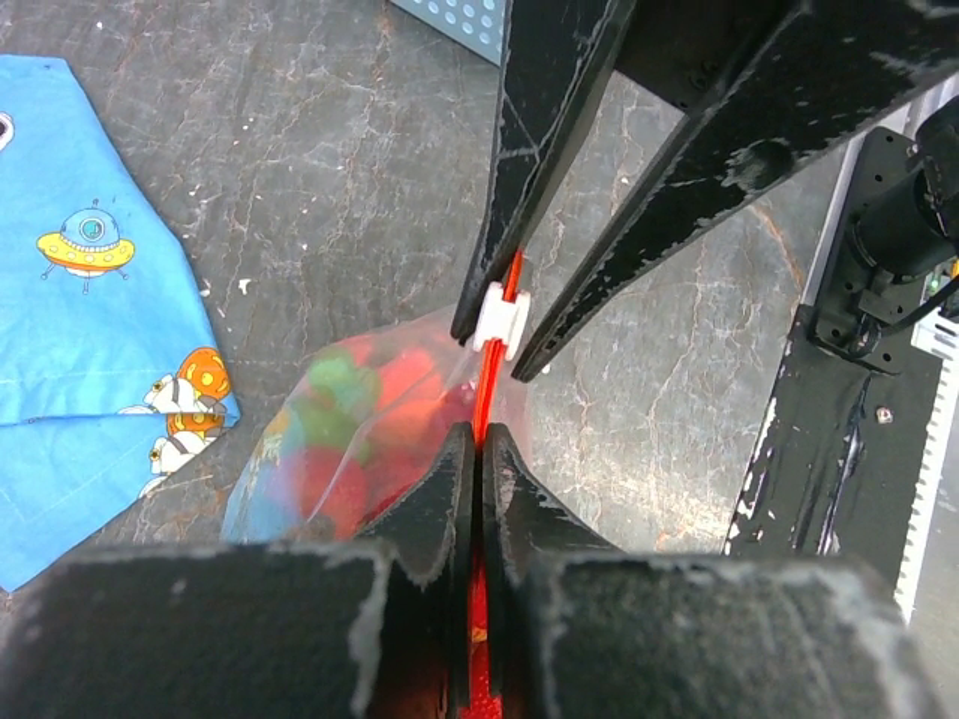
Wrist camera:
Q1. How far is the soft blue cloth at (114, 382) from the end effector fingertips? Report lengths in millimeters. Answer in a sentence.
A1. The gap from the gripper tips to the soft blue cloth at (114, 382) is around 294 millimeters.

